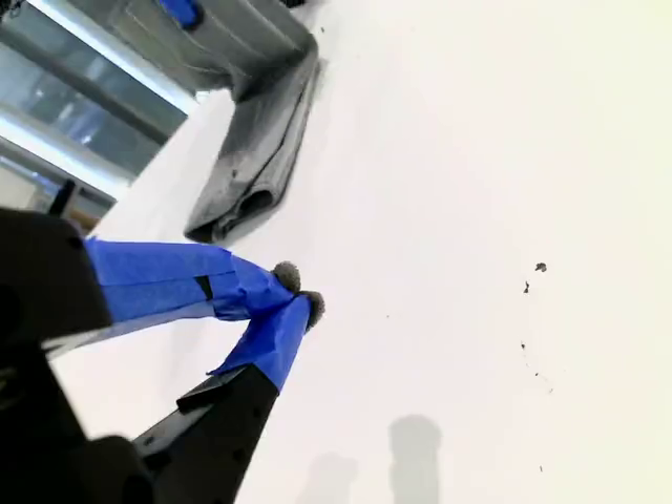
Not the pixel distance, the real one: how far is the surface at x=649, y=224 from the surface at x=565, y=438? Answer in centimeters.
About 8 centimeters
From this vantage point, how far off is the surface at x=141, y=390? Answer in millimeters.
About 344 millimeters
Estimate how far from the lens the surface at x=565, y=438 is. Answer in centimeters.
About 14 centimeters
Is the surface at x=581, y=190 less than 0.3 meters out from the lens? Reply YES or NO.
YES
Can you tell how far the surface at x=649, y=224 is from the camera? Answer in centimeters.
About 16 centimeters
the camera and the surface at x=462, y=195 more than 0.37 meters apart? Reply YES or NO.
NO
